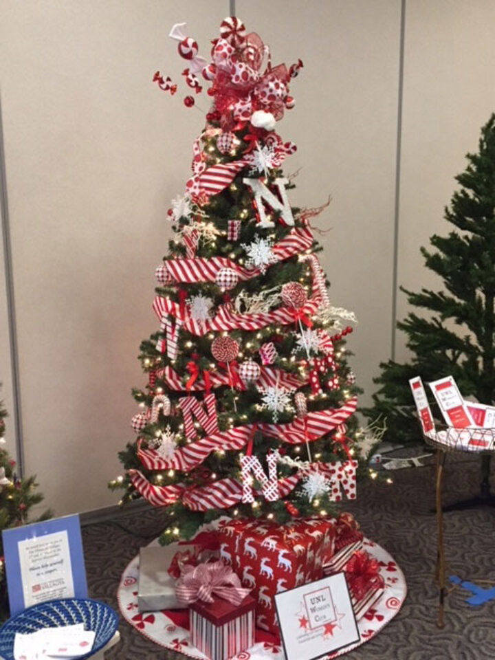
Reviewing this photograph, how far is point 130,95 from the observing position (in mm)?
3053

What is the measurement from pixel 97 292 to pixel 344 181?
5.10ft

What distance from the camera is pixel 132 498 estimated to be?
267 cm

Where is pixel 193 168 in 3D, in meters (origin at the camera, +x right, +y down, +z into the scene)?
(-0.19, -0.58, 2.47)

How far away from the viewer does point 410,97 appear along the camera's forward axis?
3994 millimetres

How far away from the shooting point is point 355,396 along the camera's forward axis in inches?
99.2

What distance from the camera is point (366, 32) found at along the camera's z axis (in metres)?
3.74

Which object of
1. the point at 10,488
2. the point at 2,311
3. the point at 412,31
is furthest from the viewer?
the point at 412,31

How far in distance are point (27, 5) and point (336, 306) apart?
2133 millimetres

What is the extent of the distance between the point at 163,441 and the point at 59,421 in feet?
2.72

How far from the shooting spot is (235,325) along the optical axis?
2350mm

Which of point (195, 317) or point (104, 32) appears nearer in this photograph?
point (195, 317)

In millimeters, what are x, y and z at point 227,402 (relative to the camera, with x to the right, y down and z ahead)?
(-69, 254, 2404)

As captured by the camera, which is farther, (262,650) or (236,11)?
(236,11)

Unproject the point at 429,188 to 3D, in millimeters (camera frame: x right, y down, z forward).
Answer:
(1115, -870, 4203)

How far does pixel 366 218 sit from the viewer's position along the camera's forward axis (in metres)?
3.95

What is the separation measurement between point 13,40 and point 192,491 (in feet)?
6.30

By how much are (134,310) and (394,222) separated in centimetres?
173

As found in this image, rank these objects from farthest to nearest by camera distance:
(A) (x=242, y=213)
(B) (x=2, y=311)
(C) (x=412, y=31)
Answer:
(C) (x=412, y=31) → (B) (x=2, y=311) → (A) (x=242, y=213)

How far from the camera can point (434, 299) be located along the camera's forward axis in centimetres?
342

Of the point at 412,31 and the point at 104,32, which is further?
the point at 412,31

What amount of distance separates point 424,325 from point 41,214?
6.23 feet

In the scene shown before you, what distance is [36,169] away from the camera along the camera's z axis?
2.88 meters
